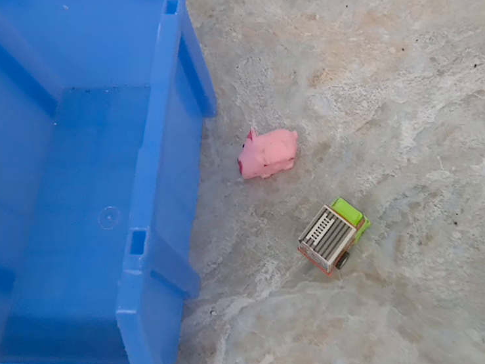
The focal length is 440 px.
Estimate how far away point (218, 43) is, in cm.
39.2
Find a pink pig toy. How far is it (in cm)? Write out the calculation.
Location: (267, 154)
Edges: (241, 153), (295, 153)
Size in pixels = 295 - 241 = 54 px
True size ≈ 3.9 cm
Distance from the camera = focal length · true size / size in pixels = 440 · 3.9 / 54 = 31.8 cm
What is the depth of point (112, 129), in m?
0.36
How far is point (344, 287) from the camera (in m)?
0.30
